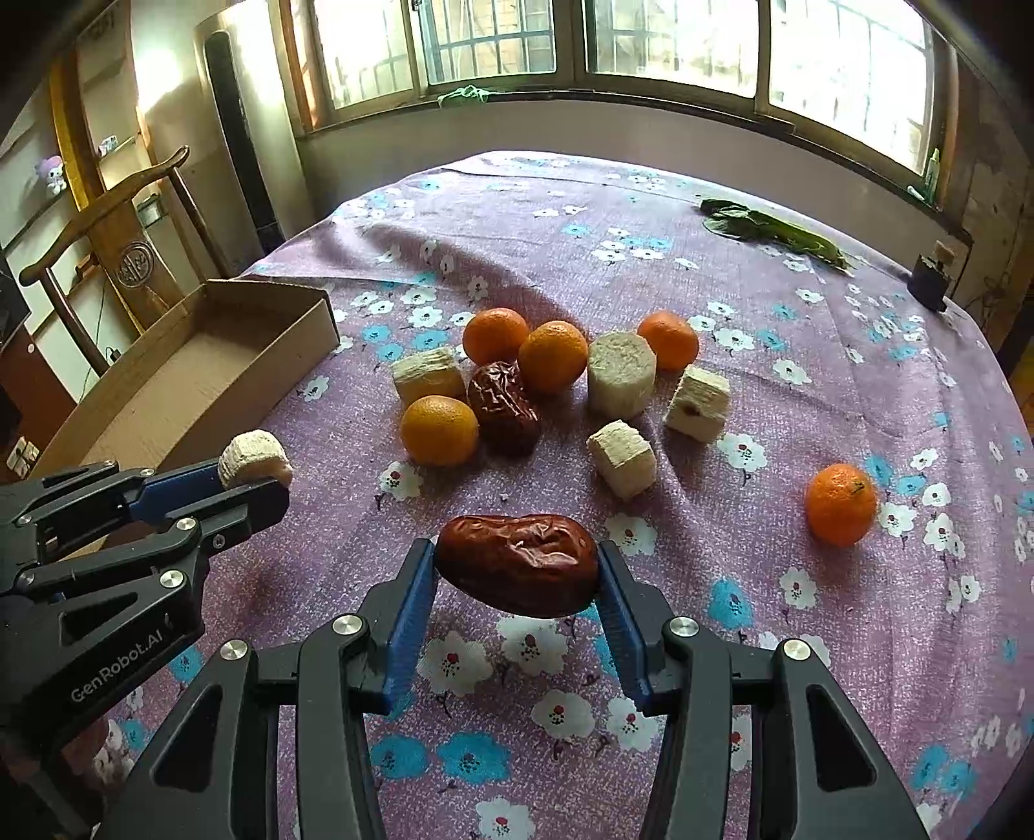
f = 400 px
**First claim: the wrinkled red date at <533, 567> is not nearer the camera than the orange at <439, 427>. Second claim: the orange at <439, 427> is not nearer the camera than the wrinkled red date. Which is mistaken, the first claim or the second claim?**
the first claim

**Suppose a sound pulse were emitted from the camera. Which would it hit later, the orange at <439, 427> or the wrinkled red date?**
the orange

